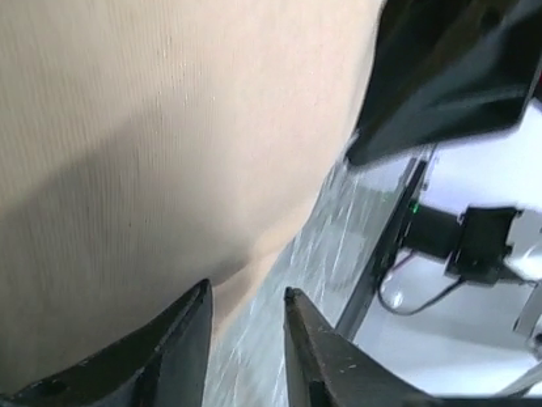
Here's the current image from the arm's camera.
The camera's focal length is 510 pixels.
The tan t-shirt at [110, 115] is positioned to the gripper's left.
